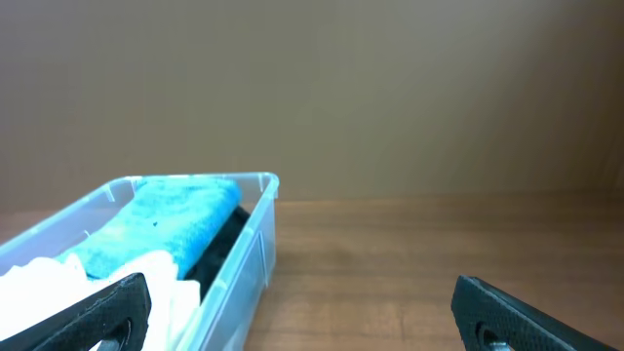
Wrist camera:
camera depth of pixel (328, 331): 36.4 cm
pixel (62, 254) camera range: 35.9 cm
d(pixel (124, 139), pixel (558, 139)): 85.3 cm
more distant: pixel (474, 257) or pixel (558, 139): pixel (558, 139)
pixel (421, 69) distance from lens: 55.5 cm
distance from camera to pixel (345, 300): 40.5 cm
